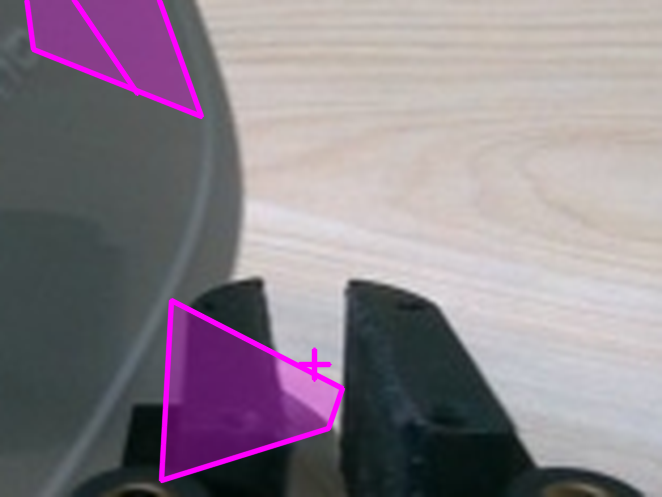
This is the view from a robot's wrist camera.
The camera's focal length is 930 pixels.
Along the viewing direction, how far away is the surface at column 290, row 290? About 24.3 cm.
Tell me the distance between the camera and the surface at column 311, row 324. About 23.4 cm.
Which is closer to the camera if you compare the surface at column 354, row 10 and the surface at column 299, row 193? The surface at column 299, row 193.
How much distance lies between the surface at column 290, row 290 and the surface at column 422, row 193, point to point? About 4.3 cm.
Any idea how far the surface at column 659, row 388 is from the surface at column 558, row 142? About 7.5 cm.
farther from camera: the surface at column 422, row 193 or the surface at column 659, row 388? The surface at column 422, row 193.
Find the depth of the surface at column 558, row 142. About 24.5 cm.
